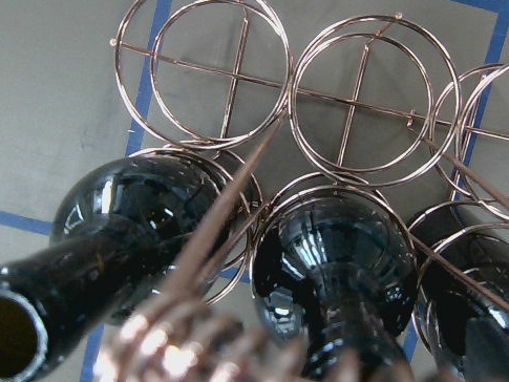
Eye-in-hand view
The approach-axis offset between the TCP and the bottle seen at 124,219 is 1.7 centimeters.
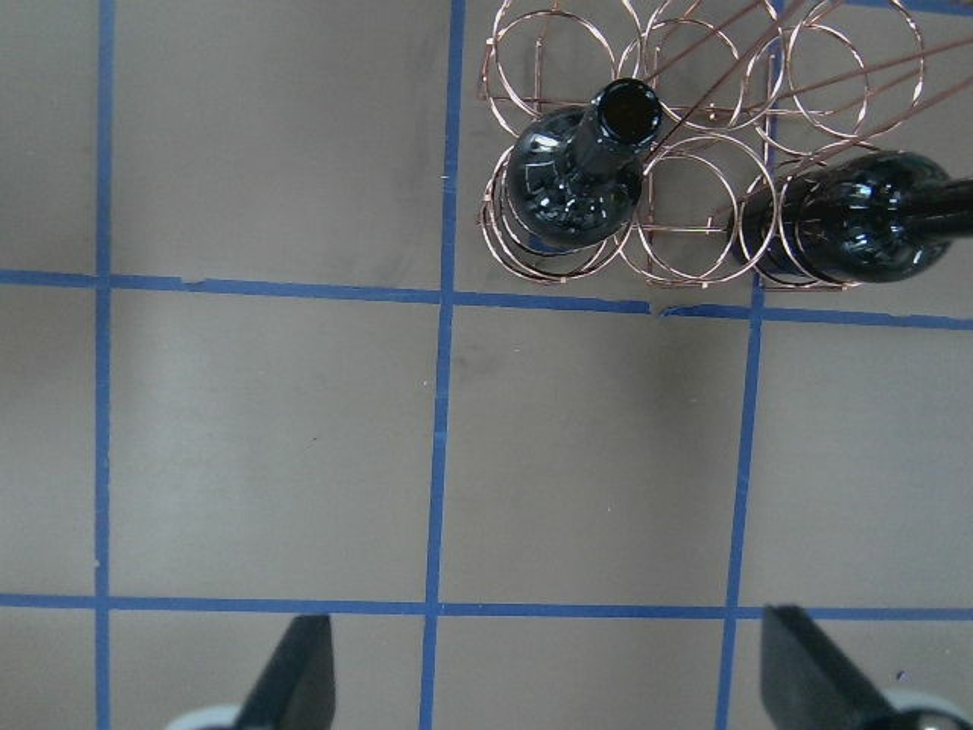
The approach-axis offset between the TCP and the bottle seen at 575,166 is 18.2 centimeters.
